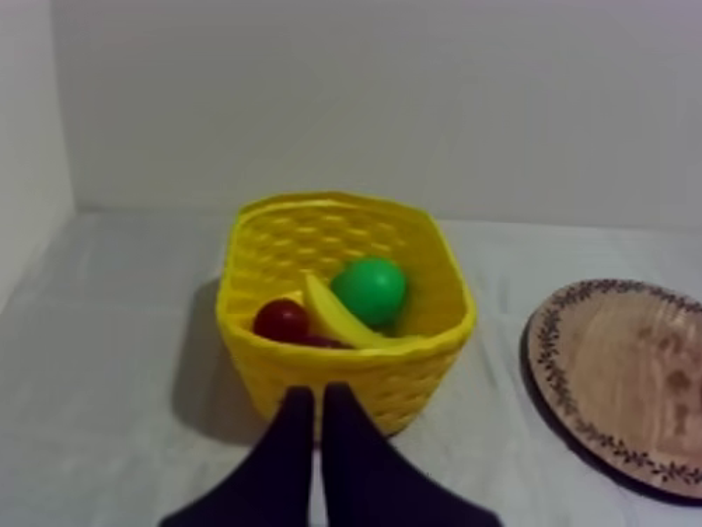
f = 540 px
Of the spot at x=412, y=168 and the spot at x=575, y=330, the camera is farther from the spot at x=412, y=168.
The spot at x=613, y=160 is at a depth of 71 cm.
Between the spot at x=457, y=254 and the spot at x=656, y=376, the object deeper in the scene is the spot at x=457, y=254.
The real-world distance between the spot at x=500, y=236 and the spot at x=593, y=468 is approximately 38 cm.
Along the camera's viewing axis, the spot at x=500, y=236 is 71 cm out.
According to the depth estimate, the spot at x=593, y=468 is 38 cm from the camera.
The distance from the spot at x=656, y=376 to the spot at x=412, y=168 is 40 cm.
